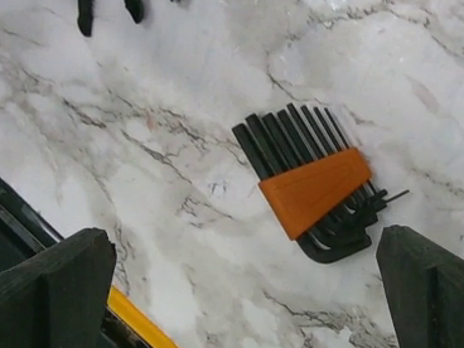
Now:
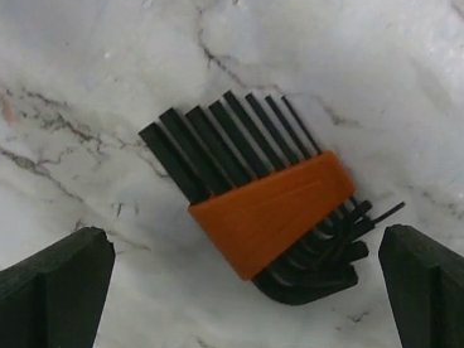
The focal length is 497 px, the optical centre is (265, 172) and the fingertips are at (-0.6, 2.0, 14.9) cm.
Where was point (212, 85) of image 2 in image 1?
[275, 100]
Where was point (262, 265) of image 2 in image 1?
[304, 230]
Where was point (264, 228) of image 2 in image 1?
[307, 196]
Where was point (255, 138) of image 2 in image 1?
[305, 135]
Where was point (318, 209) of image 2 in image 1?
[344, 188]
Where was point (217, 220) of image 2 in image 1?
[277, 193]
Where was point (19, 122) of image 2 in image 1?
[156, 129]
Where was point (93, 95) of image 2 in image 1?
[201, 109]
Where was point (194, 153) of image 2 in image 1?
[265, 145]
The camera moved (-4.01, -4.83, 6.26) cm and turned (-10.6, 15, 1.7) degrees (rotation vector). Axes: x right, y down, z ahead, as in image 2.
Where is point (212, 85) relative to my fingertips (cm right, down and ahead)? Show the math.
Same point in image 1: (275, 100)
Lens distortion: small
Corrected for the turn = (275, 100) rotated by (10.6, -15, -1.7) degrees = (136, 0)
Disparity in y = 0 − 85 = -85 px
Pixels from centre = 0 − 172 = -172 px
Depth = (focal length × move down − pixels from centre × move ahead) ÷ disparity = (497 × (-4.83) − (-172) × 6.26) ÷ (-85) = (-2400.51 − (-1076.72)) ÷ (-85) = -1323.79 ÷ (-85) = 15.6 cm
Right of the camera = (x − centre x) × depth ÷ focal length = (212 − 265) × 15.6 ÷ 497 = -1.7 cm
Down from the camera = (y − centre y) × depth ÷ focal length = (85 − 172) × 15.6 ÷ 497 = -2.7 cm
Offset = (right, down, depth) − fingertips = (-1.7, -2.7, 15.6) − (-0.6, 2.0, 14.9) = (-1.1, -4.7, 0.7) cm
If I closed now, would that point be between the fingertips? no
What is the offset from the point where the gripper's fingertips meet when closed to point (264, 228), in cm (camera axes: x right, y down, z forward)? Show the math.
Same point in image 1: (307, 196)
Lens distortion: small
Corrected for the turn = (307, 196) rotated by (10.6, -15, -1.7) degrees = (175, 103)
Disparity in y = 103 − 228 = -125 px
Pixels from centre = 103 − 172 = -69 px
Depth = (focal length × move down − pixels from centre × move ahead) ÷ disparity = (497 × (-4.83) − (-69) × 6.26) ÷ (-125) = (-2400.51 − (-431.94)) ÷ (-125) = -1968.57 ÷ (-125) = 15.7 cm
Right of the camera = (x − centre x) × depth ÷ focal length = (264 − 265) × 15.7 ÷ 497 = 0.0 cm
Down from the camera = (y − centre y) × depth ÷ focal length = (228 − 172) × 15.7 ÷ 497 = 1.8 cm
Offset = (right, down, depth) − fingertips = (0.0, 1.8, 15.7) − (-0.6, 2.0, 14.9) = (0.6, -0.2, 0.8) cm
If I closed now, would that point be between the fingertips? maybe
